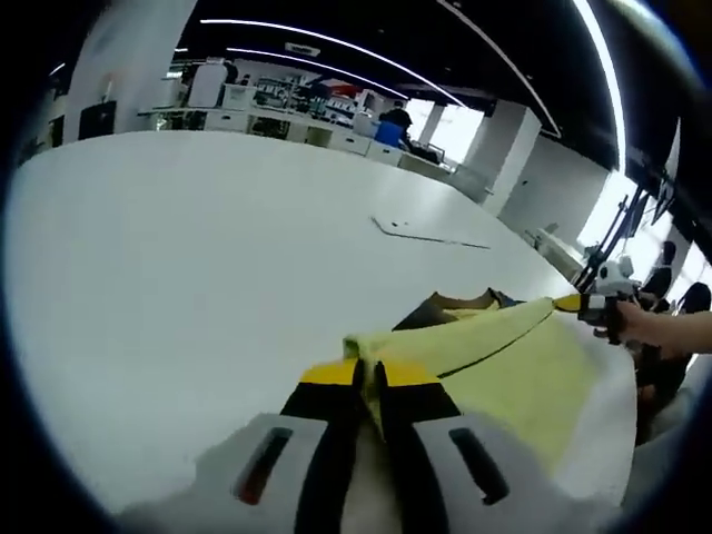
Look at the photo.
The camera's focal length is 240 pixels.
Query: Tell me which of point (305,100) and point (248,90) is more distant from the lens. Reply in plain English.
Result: Point (305,100) is further.
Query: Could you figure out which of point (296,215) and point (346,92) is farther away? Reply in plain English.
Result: I think point (346,92).
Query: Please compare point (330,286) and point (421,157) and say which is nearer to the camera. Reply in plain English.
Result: Pretty sure it's point (330,286).
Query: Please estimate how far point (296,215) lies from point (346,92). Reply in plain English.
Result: Straight line: 680 centimetres.
